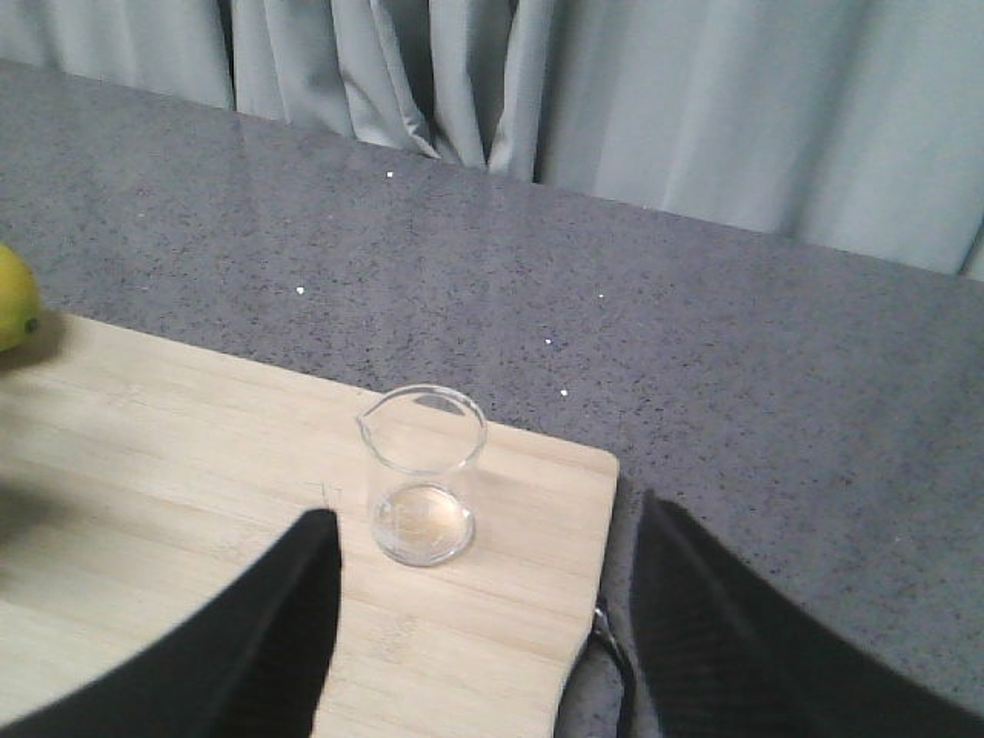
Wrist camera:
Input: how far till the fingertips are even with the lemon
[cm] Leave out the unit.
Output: 25.7
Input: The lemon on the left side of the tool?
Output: yes
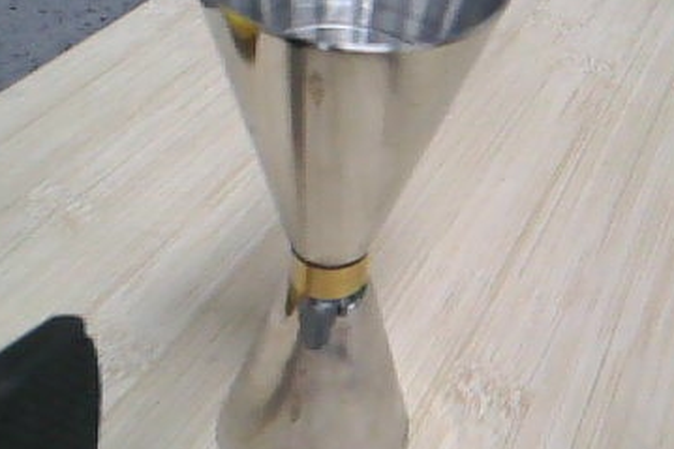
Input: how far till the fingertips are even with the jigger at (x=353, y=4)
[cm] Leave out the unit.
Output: 5.6
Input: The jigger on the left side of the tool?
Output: yes
